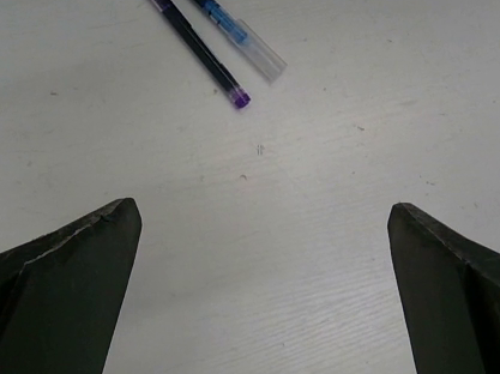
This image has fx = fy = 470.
how far till the fingertips are even with the blue pen at column 257, row 52
Give it in m. Digits only. 0.159
In which direction and by how much should the end effector translate sideways to align with the blue pen at column 257, row 52 in m? Digits only. Use signs: + is right. -0.009
